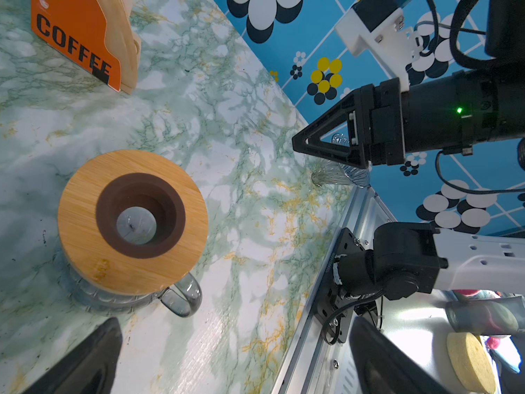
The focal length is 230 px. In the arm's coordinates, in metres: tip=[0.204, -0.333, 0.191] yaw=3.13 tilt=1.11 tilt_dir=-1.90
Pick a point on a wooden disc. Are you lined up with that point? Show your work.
Wooden disc: pixel (123, 274)
Where the gripper would land if lowered vertically: (132, 340)
Offset right in the image ≈ -0.035 m
Offset up in the image ≈ 0.031 m
Image right, in the arm's axes = (cos(yaw), sin(yaw)) = (cos(3.13), sin(3.13)) = (-1.000, 0.012)
Image up, in the arm's axes = (-sin(yaw), cos(yaw)) = (-0.012, -1.000)
Move = offset right × image right + offset up × image up = -0.035 × (-1.000, 0.012) + 0.031 × (-0.012, -1.000) = (0.035, -0.031) m
Target = tip + move = (0.204, -0.333) + (0.035, -0.031) = (0.239, -0.364) m
Distance to move = √(0.035² + (-0.031)²) = 0.047 m
Lined up (within 0.02 m)? 0.047 ≥ 0.02, so no
